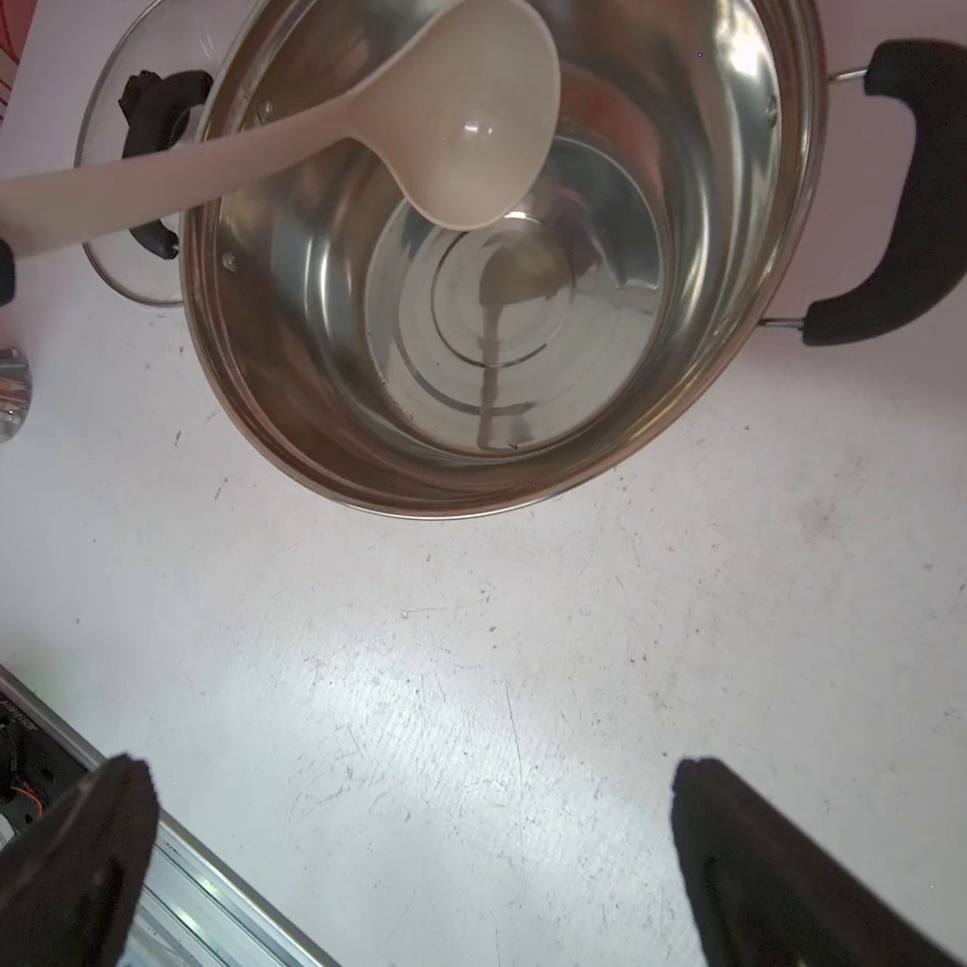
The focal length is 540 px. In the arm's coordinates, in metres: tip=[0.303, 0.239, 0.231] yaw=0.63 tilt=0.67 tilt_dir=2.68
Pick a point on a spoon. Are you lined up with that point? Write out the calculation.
Spoon: at (451, 112)
Spot straight below the gripper: (562, 627)
Error right in the image ≈ -0.035 m
Error up in the image ≈ 0.230 m
Image right, in the arm's axes = (cos(yaw), sin(yaw)) = (cos(0.63), sin(0.63)) = (0.808, 0.589)
Image up, in the arm's axes = (-sin(yaw), cos(yaw)) = (-0.589, 0.808)
Move = error right * image right + error up * image up = -0.035 * (0.808, 0.589) + 0.230 * (-0.589, 0.808) = (-0.164, 0.165) m
Target = tip + move = (0.303, 0.239) + (-0.164, 0.165) = (0.139, 0.404) m
Length of the move = sqrt((-0.164)^2 + 0.165^2) = 0.233 m
Lined up (within 0.02 m)? 0.233 >= 0.02, so no
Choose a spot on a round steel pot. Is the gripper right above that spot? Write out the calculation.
Round steel pot: at (441, 371)
Spot straight below the gripper: (562, 627)
Error right in the image ≈ -0.071 m
Error up in the image ≈ 0.144 m
Image right, in the arm's axes = (cos(yaw), sin(yaw)) = (cos(0.63), sin(0.63)) = (0.808, 0.589)
Image up, in the arm's axes = (-sin(yaw), cos(yaw)) = (-0.589, 0.808)
Move = error right * image right + error up * image up = -0.071 * (0.808, 0.589) + 0.144 * (-0.589, 0.808) = (-0.142, 0.075) m
Target = tip + move = (0.303, 0.239) + (-0.142, 0.075) = (0.161, 0.314) m
Length of the move = sqrt((-0.142)^2 + 0.075^2) = 0.161 m
Lined up (within 0.02 m)? 0.161 >= 0.02, so no
